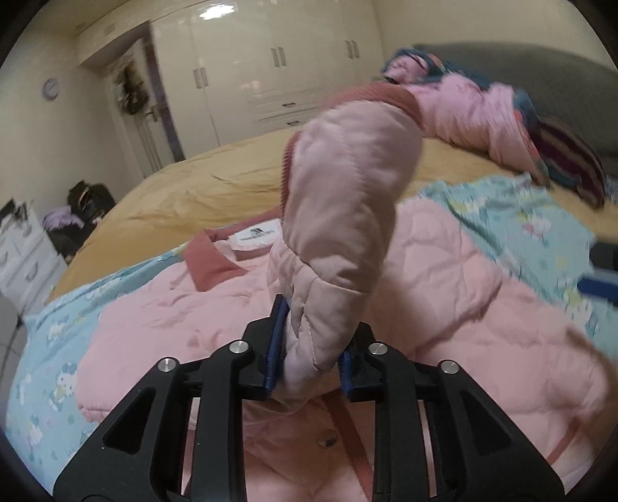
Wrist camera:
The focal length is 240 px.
Please report the distance between the lens and pixel [295, 331].
A) 4.3 centimetres B) 8.8 centimetres
Answer: B
i need the depth for pixel [194, 166]
A) 110.7 centimetres B) 56.5 centimetres C) 217.1 centimetres
Answer: A
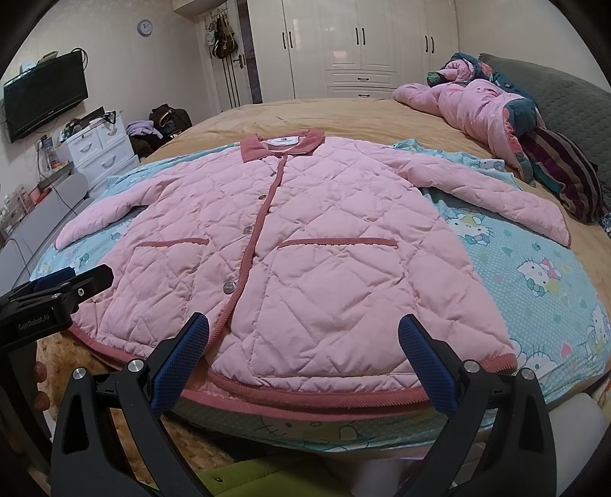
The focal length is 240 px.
Please report the distance between the lens and pixel [342, 152].
A) 51.2 centimetres B) 11.3 centimetres C) 24.0 centimetres
Answer: A
i need the depth for pixel [346, 66]
A) 198.2 centimetres B) 369.3 centimetres
Answer: A
